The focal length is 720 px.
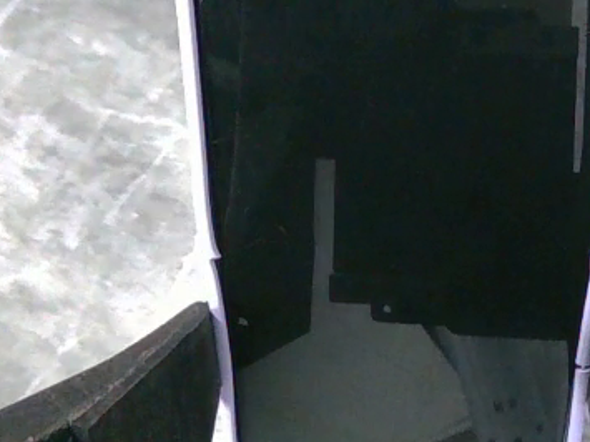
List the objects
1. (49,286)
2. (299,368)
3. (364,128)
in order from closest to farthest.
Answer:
(364,128)
(299,368)
(49,286)

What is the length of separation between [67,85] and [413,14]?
0.778ft

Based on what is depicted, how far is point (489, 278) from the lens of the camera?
12.6cm

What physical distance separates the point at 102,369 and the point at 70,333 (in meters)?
0.213

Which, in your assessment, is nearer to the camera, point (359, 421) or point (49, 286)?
point (359, 421)

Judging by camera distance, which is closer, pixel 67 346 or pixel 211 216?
pixel 211 216

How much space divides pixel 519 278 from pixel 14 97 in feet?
0.886

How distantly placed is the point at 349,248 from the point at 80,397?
0.166ft

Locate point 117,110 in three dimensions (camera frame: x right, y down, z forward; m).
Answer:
(-0.068, -0.044, 0.307)

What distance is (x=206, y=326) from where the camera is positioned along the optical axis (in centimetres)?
13.8

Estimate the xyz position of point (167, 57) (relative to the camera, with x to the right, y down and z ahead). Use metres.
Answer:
(-0.048, -0.063, 0.295)

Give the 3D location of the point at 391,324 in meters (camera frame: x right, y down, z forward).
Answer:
(0.018, 0.019, 0.134)

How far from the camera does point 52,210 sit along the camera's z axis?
323mm

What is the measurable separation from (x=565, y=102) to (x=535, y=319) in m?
0.041

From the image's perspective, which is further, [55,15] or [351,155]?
[55,15]

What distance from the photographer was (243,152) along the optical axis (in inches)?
5.02

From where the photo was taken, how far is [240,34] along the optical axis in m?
0.119

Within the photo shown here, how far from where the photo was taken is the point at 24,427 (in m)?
0.092

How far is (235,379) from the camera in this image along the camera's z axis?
0.147 meters

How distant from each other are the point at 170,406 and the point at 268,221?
0.117 feet

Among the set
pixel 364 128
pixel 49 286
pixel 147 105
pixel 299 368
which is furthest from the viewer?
pixel 49 286

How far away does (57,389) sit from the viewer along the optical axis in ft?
0.350

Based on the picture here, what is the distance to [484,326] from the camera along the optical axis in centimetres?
13.1
